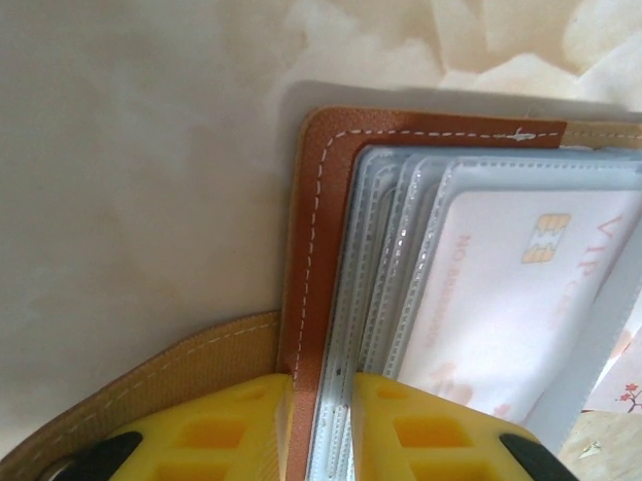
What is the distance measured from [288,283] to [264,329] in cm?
1.3

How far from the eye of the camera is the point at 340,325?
8.5 cm

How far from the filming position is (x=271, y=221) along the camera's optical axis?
0.08 meters

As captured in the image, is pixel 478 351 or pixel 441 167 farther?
pixel 478 351

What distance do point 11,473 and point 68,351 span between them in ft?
0.07

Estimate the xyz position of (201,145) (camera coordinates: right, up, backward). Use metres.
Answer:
(-0.019, 0.015, -0.066)

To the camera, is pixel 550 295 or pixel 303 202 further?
pixel 550 295

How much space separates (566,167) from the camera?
3.19 inches

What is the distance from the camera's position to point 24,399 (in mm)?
75

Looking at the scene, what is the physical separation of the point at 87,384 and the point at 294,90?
0.07 m

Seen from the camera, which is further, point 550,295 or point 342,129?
point 550,295

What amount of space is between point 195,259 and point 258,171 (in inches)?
0.79

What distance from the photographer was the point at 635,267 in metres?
0.10

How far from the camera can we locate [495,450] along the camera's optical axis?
0.06 metres

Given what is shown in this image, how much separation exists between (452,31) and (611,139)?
51mm

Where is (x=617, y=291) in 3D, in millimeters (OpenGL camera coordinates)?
(80, -14, -109)

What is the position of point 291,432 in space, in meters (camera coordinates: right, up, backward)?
(-0.007, -0.047, -0.098)

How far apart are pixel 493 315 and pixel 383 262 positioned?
1.36 inches

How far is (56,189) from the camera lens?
0.06m

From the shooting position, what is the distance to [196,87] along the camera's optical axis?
0.06 m

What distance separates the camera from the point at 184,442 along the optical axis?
0.219ft
